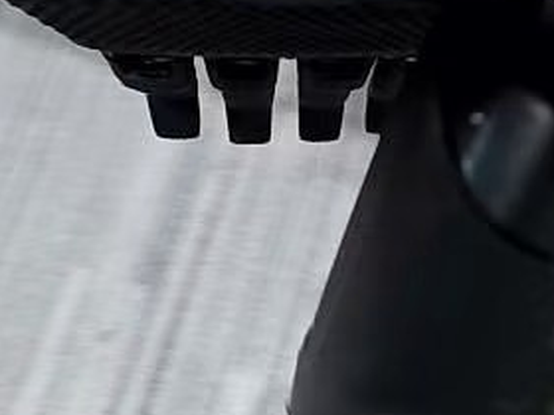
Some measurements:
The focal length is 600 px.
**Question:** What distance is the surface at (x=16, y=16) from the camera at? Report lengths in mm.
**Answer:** Roughly 720 mm.

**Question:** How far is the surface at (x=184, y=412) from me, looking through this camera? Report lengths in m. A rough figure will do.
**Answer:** It's about 0.59 m away.

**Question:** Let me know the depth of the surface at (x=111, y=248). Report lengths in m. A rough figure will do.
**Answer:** Estimated at 0.64 m.

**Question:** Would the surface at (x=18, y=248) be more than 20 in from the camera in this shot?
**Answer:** Yes

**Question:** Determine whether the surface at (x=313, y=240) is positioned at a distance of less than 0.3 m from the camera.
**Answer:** No

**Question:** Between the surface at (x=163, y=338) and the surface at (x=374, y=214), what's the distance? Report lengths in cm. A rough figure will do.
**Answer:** 57 cm

